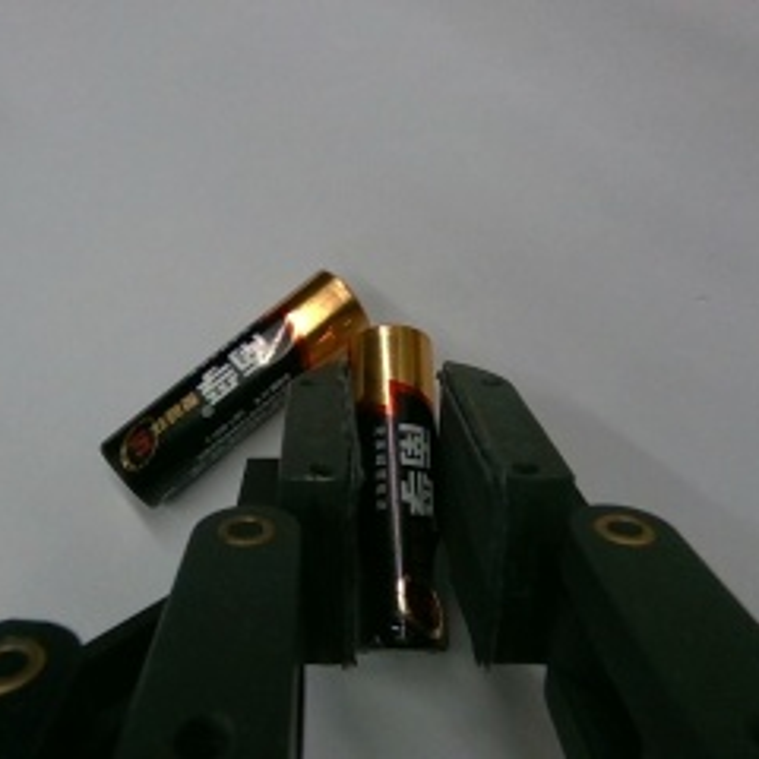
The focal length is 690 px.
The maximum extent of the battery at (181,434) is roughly 0.048 m.
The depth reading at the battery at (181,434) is 0.111 m.
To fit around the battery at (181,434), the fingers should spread 0.014 m.
